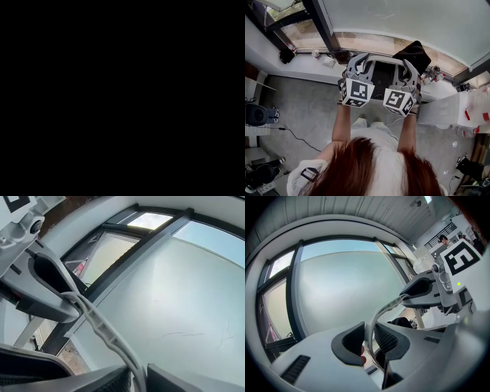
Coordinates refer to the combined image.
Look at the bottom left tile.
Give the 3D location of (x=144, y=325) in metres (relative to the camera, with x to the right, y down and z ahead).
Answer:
(0.125, 0.186, 0.611)

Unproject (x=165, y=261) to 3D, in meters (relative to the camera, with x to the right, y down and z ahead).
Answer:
(0.332, -0.265, 0.814)

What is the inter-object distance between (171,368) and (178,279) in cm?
56.3

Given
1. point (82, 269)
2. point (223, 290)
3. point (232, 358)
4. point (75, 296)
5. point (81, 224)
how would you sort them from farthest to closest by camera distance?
point (82, 269) → point (81, 224) → point (223, 290) → point (232, 358) → point (75, 296)

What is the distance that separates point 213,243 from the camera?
2.486ft

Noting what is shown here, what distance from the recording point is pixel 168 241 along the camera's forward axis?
935mm

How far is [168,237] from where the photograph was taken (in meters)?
0.96

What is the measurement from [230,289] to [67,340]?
123.4 cm

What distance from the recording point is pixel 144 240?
869mm

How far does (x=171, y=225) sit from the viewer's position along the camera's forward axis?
0.90 metres

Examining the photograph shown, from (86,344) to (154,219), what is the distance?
5.478 feet

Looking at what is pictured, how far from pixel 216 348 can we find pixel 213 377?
15.2 centimetres

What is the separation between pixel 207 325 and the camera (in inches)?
18.31

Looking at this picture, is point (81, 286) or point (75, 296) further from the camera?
point (81, 286)

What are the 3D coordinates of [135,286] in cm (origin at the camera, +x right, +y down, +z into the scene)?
(9.2, -5.3, 78.9)

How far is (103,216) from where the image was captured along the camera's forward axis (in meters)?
1.40

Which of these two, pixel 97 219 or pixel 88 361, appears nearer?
pixel 88 361

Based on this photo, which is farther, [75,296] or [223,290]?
[223,290]

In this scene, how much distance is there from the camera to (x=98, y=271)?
1.26 m

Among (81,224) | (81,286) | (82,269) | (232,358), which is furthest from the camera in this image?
(82,269)

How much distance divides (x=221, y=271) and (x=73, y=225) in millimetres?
1593

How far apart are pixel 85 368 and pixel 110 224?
161.0cm

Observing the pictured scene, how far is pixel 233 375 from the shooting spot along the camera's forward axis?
273 mm
